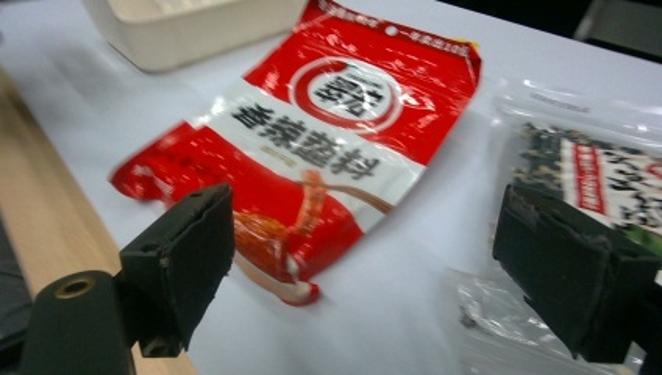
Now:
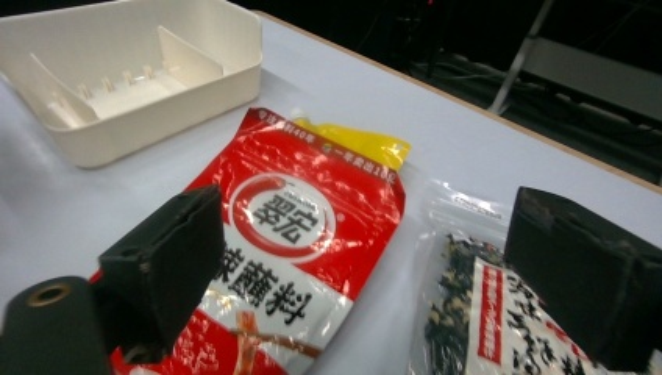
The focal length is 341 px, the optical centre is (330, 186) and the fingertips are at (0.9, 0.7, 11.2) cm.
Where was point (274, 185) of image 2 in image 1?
[335, 68]
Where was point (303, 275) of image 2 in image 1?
[370, 143]
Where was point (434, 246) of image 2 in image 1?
[511, 131]
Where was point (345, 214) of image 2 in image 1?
[414, 91]
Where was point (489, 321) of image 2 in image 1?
[586, 183]
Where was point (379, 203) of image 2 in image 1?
[453, 79]
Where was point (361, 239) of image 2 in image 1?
[432, 112]
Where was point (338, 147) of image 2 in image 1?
[403, 29]
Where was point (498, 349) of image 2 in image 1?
[602, 204]
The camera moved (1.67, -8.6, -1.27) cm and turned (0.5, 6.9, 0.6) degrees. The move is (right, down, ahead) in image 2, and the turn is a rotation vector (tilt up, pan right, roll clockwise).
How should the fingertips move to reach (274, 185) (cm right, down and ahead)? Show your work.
Same point in image 1: (335, 68)
Lens distortion: small
With the camera's turn undone = (335, 68) rotated by (-0.5, -6.9, -0.6) degrees = (293, 71)
Shift in y = 71 − 185 = -114 px
Pixels from centre = 71 − 186 = -115 px
Depth = (focal length × move down − pixels from centre × move ahead) / shift = (341 × (-8.6) − (-115) × (-1.27)) / (-114) = (-2932.6 − 146.05) / (-114) = -3078.65 / (-114) = 27.0 cm
Right of the camera = (x − centre x) × depth / focal length = (274 − 330) × 27.0 / 341 = -4.4 cm
Down from the camera = (y − centre y) × depth / focal length = (185 − 186) × 27.0 / 341 = -0.1 cm
From the fingertips = (right, down, depth) − fingertips = (-4.4, -0.1, 27.0) − (0.9, 0.7, 11.2) = (-5.3, -0.8, 15.8) cm
Between the fingers? no
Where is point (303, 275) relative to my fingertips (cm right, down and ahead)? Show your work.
Same point in image 1: (370, 143)
Lens distortion: small
With the camera's turn undone = (370, 143) rotated by (-0.5, -6.9, -0.6) degrees = (328, 146)
Shift in y = 146 − 275 = -129 px
Pixels from centre = 146 − 186 = -40 px
Depth = (focal length × move down − pixels from centre × move ahead) / shift = (341 × (-8.6) − (-40) × (-1.27)) / (-129) = (-2932.6 − 50.8) / (-129) = -2983.4 / (-129) = 23.1 cm
Right of the camera = (x − centre x) × depth / focal length = (303 − 330) × 23.1 / 341 = -1.8 cm
Down from the camera = (y − centre y) × depth / focal length = (275 − 186) × 23.1 / 341 = 6.0 cm
From the fingertips = (right, down, depth) − fingertips = (-1.8, 6.0, 23.1) − (0.9, 0.7, 11.2) = (-2.7, 5.3, 11.9) cm
Between the fingers? no
